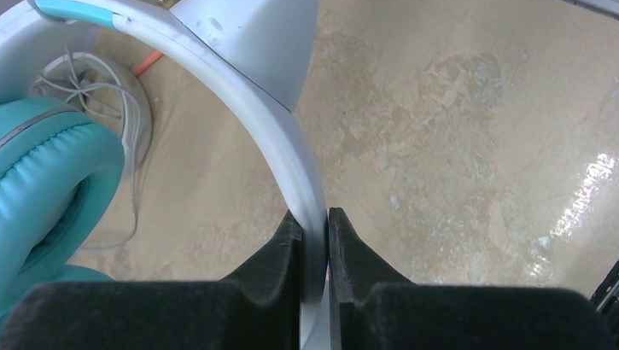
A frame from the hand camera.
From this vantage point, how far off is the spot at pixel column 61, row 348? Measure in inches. Depth: 1.2 in.
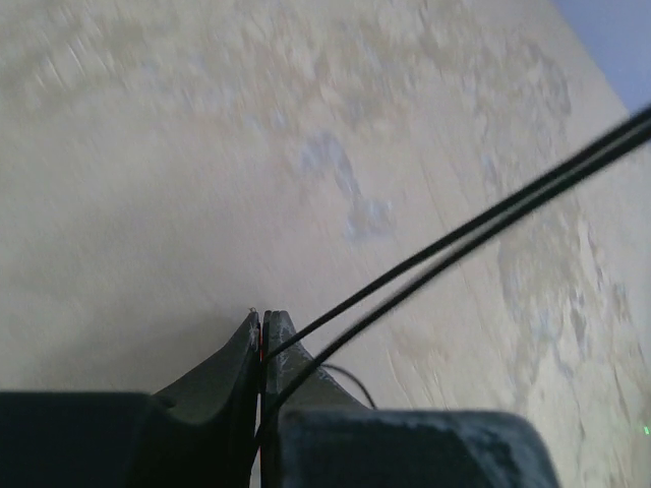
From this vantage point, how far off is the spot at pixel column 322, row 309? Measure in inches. Depth: 6.9 in.
